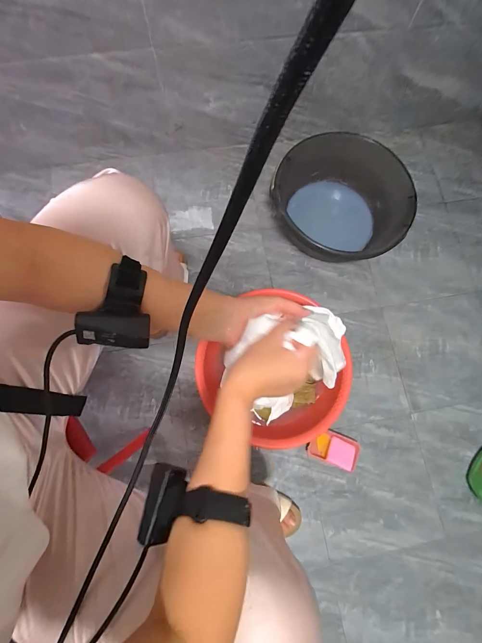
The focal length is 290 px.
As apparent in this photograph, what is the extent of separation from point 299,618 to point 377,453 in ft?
1.999

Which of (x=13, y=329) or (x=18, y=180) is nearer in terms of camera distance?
(x=13, y=329)

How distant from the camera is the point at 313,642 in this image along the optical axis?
0.277 meters

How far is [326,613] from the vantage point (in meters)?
0.705

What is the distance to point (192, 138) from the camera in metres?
1.010

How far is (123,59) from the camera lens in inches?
31.23

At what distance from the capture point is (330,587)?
0.718 metres

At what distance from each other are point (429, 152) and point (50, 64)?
1.249 m

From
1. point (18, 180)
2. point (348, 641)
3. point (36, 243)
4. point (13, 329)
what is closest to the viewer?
point (36, 243)

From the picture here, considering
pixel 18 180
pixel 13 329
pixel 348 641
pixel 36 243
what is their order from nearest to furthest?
1. pixel 36 243
2. pixel 13 329
3. pixel 348 641
4. pixel 18 180

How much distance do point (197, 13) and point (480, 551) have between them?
5.080 ft

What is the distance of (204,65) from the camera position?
83.2 centimetres

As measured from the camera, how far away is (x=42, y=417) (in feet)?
1.369

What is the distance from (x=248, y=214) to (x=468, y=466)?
1.004 meters

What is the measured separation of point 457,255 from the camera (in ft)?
3.152

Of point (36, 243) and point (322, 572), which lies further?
point (322, 572)

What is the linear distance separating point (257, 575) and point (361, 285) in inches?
31.96

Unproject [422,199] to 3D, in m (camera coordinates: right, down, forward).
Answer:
(0.629, -0.423, 1.018)

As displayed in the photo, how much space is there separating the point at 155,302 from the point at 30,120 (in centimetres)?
92.9

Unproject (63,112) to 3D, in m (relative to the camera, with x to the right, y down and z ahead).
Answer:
(-0.533, -0.627, 0.881)

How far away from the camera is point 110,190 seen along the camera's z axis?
1.128 feet

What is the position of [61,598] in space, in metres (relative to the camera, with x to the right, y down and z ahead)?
(-0.192, 0.297, 0.315)

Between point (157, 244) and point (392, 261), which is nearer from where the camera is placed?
point (157, 244)
